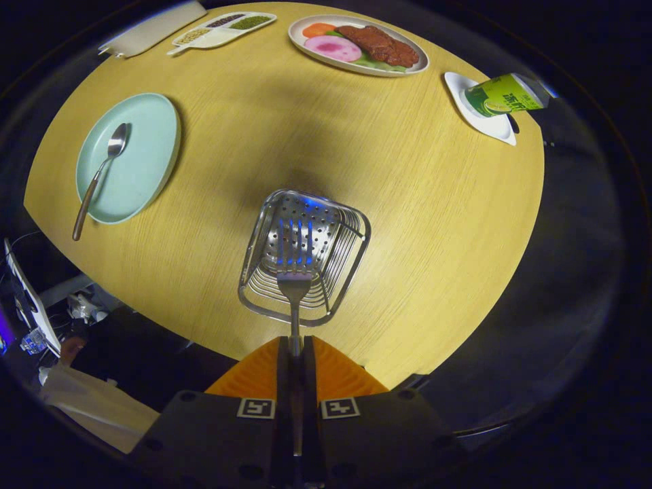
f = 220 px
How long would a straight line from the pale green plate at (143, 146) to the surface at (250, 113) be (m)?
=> 0.148 m
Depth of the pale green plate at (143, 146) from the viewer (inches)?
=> 7.3 in
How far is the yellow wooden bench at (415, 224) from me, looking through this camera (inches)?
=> 9.9 in
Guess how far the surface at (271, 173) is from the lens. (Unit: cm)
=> 22.5 cm
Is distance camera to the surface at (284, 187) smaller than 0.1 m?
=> no
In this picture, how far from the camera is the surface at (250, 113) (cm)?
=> 20.5 cm
